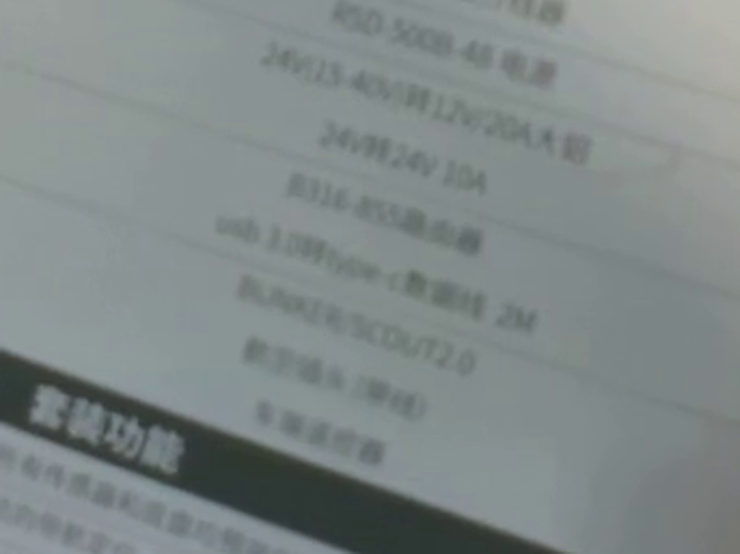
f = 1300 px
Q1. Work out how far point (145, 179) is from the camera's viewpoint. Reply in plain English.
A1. Point (145, 179) sits about 15.7 centimetres away.

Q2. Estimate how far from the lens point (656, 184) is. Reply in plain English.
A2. Approximately 14.7 centimetres.

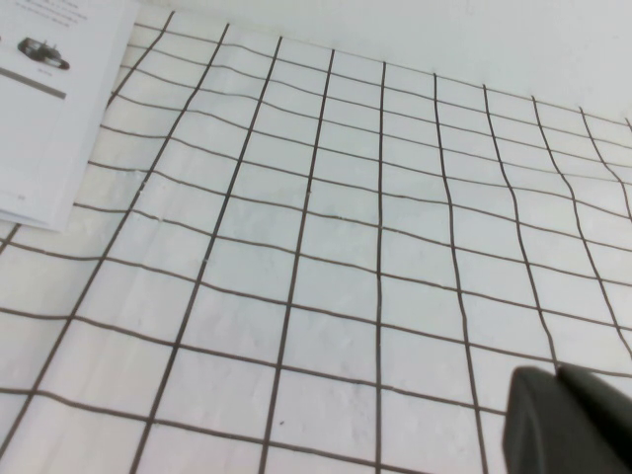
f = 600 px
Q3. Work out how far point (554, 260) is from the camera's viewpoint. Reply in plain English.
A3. Point (554, 260) sits about 40.0 centimetres away.

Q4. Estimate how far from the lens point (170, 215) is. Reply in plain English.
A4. Approximately 33.8 centimetres.

